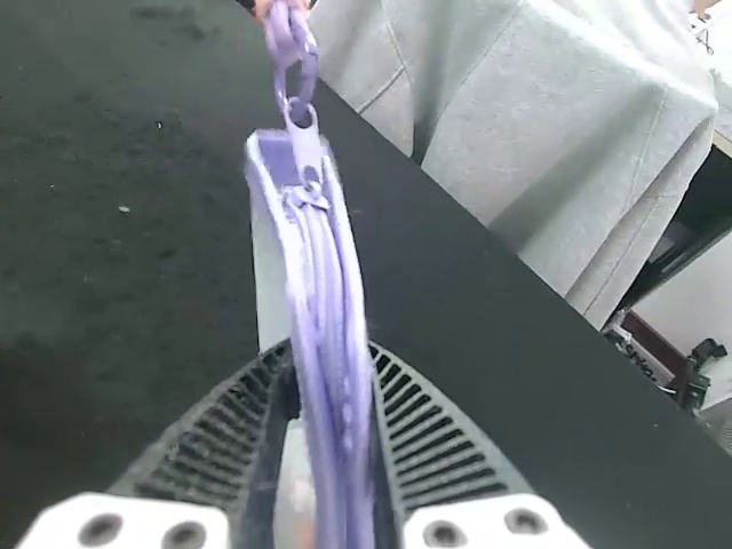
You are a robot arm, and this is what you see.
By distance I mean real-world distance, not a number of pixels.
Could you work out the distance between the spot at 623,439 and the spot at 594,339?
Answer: 106 mm
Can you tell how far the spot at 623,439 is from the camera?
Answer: 451 mm
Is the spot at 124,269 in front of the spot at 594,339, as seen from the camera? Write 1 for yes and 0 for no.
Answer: 1
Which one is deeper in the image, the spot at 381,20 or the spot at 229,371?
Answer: the spot at 381,20
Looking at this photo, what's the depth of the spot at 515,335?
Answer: 487 mm
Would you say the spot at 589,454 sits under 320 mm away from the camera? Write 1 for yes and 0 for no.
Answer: 0
